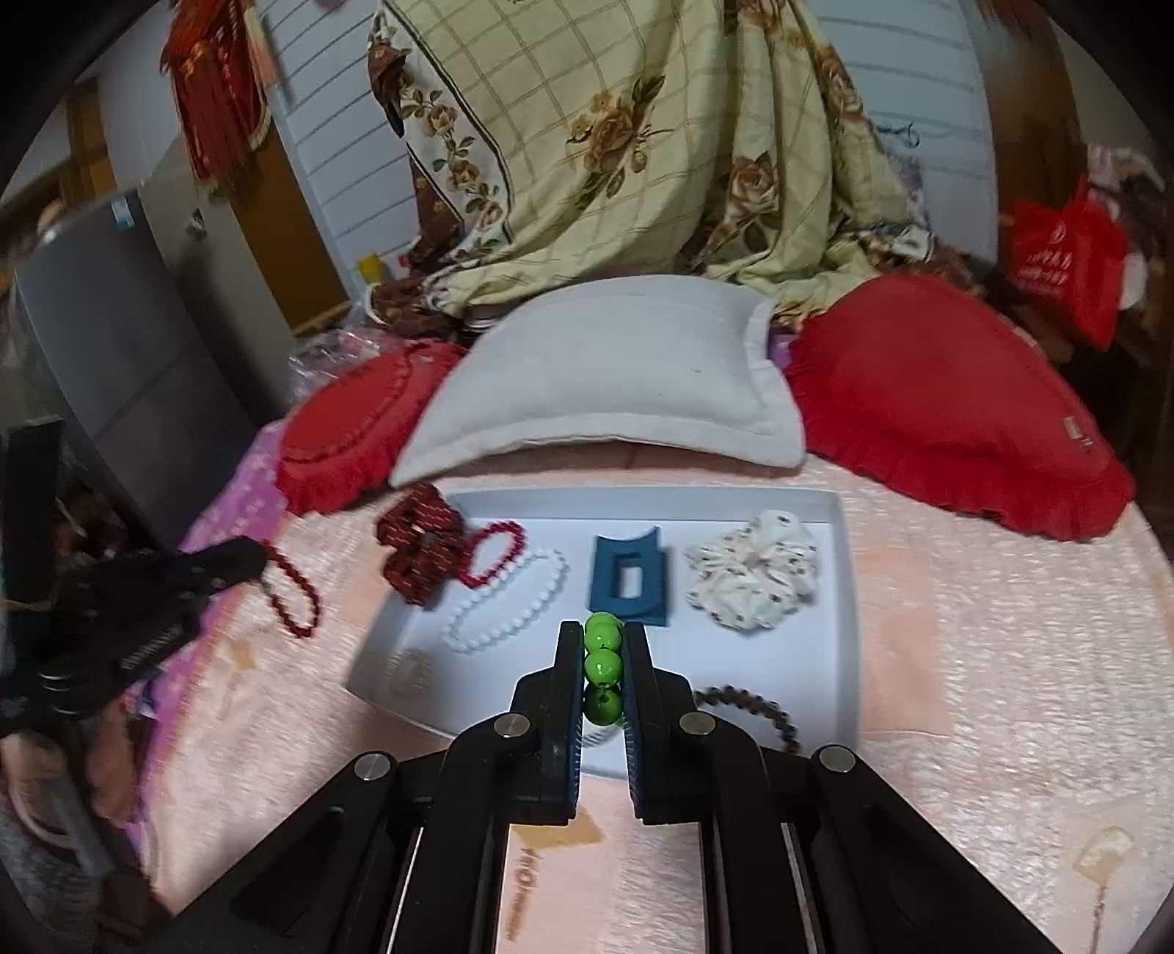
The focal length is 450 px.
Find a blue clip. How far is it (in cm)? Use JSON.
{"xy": [613, 555], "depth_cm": 31.5}
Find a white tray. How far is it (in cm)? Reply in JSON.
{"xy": [805, 664], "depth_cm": 24.7}
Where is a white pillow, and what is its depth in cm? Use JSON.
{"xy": [650, 359], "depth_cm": 36.6}
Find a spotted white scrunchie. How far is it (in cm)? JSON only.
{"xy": [756, 574], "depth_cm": 26.5}
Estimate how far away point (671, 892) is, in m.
0.177
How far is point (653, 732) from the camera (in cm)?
7.9
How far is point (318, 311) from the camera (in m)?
1.154
